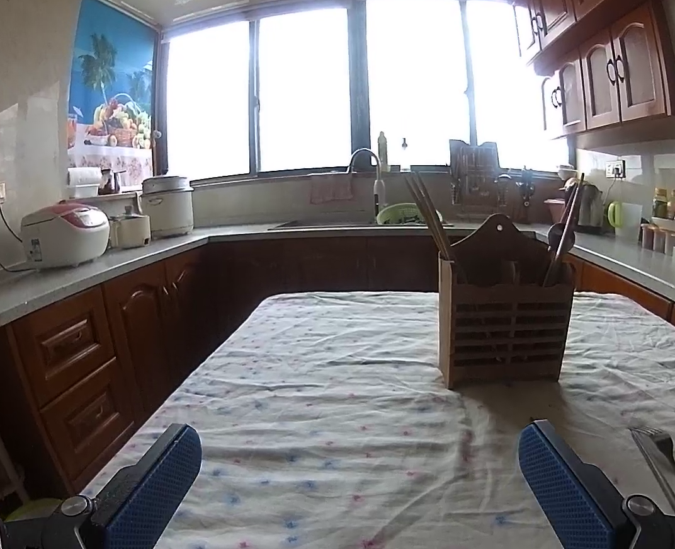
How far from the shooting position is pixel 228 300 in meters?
1.731

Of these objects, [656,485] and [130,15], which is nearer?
[656,485]

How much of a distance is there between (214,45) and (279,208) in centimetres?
129.5

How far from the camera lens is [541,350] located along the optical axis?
1.273 feet

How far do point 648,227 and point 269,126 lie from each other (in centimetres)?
211.4

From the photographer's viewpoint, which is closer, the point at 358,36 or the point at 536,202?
the point at 536,202

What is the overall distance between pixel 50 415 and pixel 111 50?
202.6cm

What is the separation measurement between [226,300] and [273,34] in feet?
5.731

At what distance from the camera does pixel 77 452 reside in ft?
2.665

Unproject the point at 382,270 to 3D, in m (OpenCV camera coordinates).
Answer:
(0.185, -0.017, 1.607)

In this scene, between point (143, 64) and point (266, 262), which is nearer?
point (266, 262)

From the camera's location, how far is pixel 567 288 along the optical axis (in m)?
0.369

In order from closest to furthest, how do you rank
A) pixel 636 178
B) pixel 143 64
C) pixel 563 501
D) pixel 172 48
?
pixel 563 501 → pixel 636 178 → pixel 143 64 → pixel 172 48

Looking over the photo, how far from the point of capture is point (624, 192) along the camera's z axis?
4.872 feet

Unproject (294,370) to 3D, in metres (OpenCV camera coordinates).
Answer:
(-0.053, 0.117, 0.463)

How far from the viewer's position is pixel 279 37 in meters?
2.178

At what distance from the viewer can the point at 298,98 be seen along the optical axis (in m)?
2.252

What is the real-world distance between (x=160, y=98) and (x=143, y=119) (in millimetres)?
226

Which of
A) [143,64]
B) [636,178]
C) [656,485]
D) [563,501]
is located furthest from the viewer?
[143,64]

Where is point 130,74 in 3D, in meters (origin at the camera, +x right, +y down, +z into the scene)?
(-1.294, -1.277, 1.947)

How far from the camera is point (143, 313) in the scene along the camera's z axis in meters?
1.219

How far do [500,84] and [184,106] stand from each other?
6.685 ft

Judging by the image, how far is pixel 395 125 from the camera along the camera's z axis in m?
2.194
